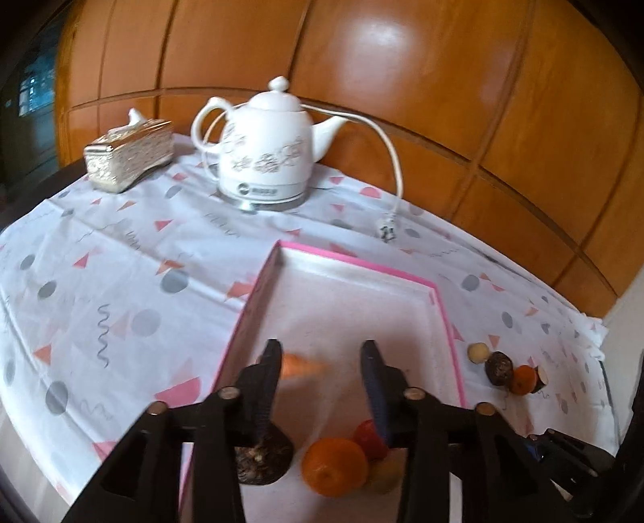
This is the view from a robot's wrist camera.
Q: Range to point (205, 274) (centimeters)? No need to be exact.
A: about 23 cm
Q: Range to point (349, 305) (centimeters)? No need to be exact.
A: about 24 cm
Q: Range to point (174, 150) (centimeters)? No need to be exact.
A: about 43 cm
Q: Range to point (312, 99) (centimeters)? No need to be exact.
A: about 37 cm
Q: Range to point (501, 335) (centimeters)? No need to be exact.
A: about 29 cm
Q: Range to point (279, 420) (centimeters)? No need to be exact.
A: about 15 cm
